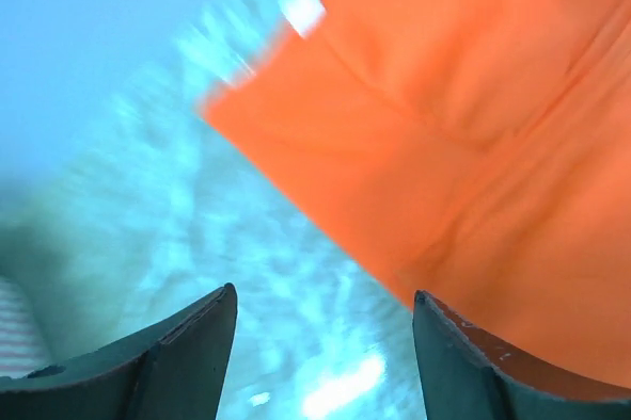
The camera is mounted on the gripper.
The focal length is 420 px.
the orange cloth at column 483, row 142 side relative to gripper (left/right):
Right
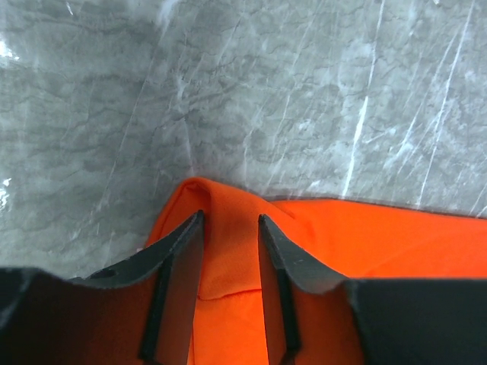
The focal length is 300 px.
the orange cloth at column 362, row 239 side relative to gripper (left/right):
Right
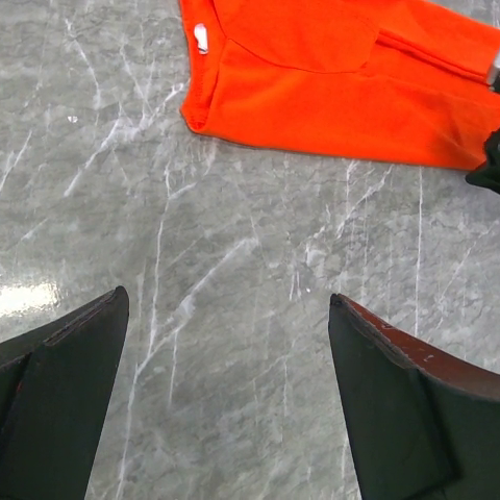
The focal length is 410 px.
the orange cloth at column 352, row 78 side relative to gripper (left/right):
Right
